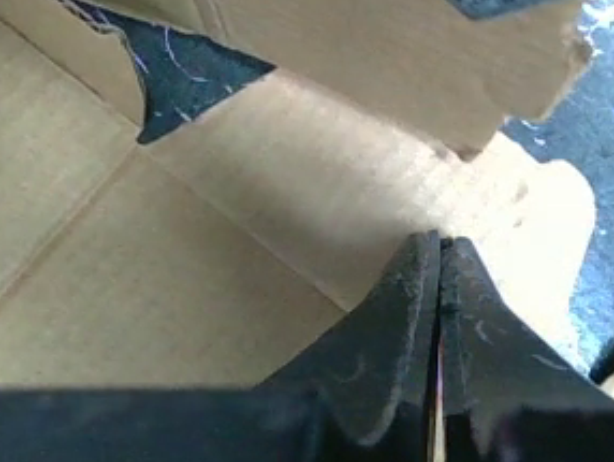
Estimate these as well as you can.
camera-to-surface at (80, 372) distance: 6.0 inches.
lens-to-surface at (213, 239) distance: 6.0 inches.
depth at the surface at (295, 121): 6.0 inches.
